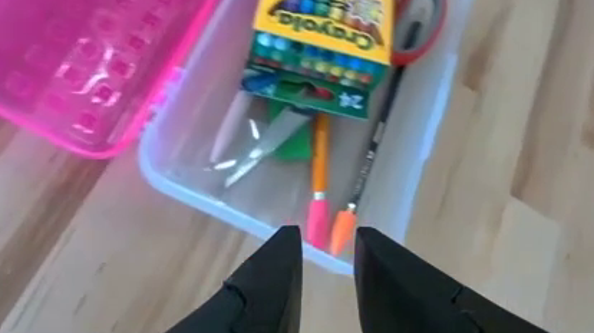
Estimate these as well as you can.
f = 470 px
### in this photo, which way does the pink lid at (x=42, y=5) have to slide to end up at the green eraser at (x=294, y=151): right or left?
right

### Based on this camera view, which vertical direction (down or up) decreases the gripper's distance from the pink lid at (x=42, y=5)?
up

### Considering only the vertical axis of the image, is the pink lid at (x=42, y=5) down or up from the green eraser at (x=294, y=151)?
up

